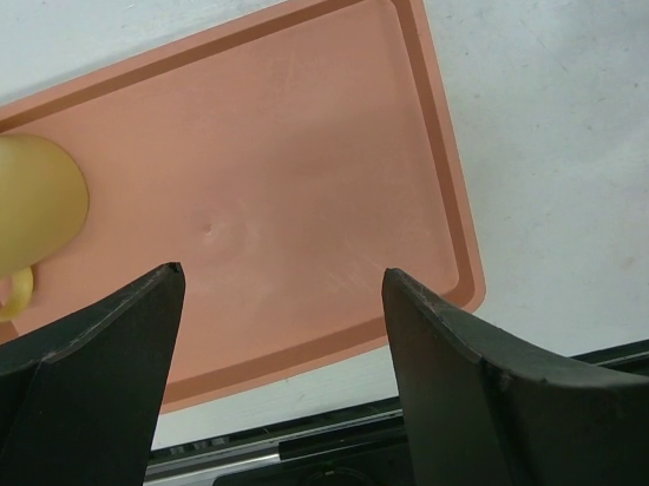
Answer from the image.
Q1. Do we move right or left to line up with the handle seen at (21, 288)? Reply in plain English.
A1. The handle seen at (21, 288) is positioned to the gripper's left.

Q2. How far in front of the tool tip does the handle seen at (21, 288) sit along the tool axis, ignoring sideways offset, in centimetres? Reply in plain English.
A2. The axial distance from the jaws to the handle seen at (21, 288) is 7.9 cm.

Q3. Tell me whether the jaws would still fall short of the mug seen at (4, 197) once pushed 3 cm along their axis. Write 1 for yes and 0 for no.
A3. 1

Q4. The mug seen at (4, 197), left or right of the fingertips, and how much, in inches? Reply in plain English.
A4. Seen from the wrist camera, the mug seen at (4, 197) is offset from the fingertips by 5.7 in to the left.

